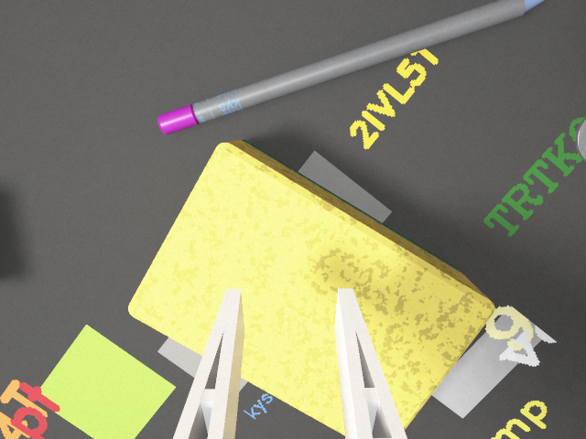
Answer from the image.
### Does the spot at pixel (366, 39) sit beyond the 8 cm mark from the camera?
yes

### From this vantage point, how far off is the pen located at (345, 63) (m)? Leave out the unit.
0.148

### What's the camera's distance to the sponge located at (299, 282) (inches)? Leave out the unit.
5.3

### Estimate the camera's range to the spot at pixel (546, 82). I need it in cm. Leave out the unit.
15.4

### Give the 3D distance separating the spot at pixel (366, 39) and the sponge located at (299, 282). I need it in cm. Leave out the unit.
8.7

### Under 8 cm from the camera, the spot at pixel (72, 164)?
no

